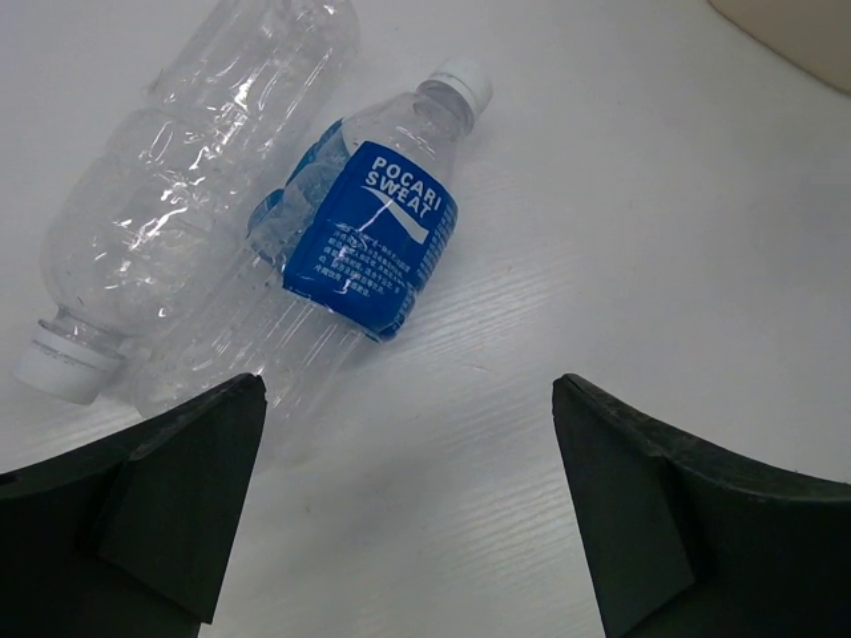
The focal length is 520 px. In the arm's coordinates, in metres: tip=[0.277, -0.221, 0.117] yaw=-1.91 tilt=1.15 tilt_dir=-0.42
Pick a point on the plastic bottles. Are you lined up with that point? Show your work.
Plastic bottles: at (359, 253)
Spot straight below the gripper: (378, 413)
Error right in the picture: about -0.013 m
Error up in the picture: about 0.053 m
Picture right, in the arm's axes = (cos(yaw), sin(yaw)) = (cos(-1.91), sin(-1.91)) = (-0.333, -0.943)
Picture up, in the arm's axes = (-sin(yaw), cos(yaw)) = (0.943, -0.333)
Move = error right * picture right + error up * picture up = -0.013 * (-0.333, -0.943) + 0.053 * (0.943, -0.333) = (0.054, -0.005) m
New position = tip + move = (0.277, -0.221) + (0.054, -0.005) = (0.331, -0.226) m
Distance to move = sqrt(0.054^2 + (-0.005)^2) = 0.054 m
Lined up (within 0.02 m)? 0.054 >= 0.02, so no
